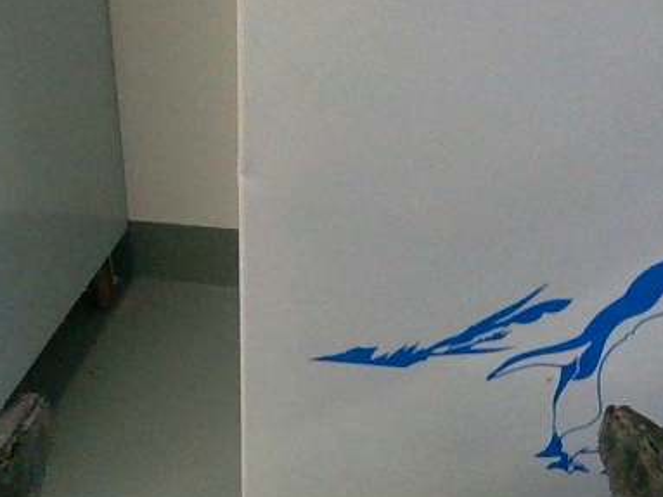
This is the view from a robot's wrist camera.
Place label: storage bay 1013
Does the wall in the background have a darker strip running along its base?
Yes, it does.
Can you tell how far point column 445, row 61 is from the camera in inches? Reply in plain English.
Close to 10.0 inches.
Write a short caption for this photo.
White panel with blue artwork beside a gap
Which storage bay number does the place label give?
Bay 1013
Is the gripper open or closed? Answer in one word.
Open
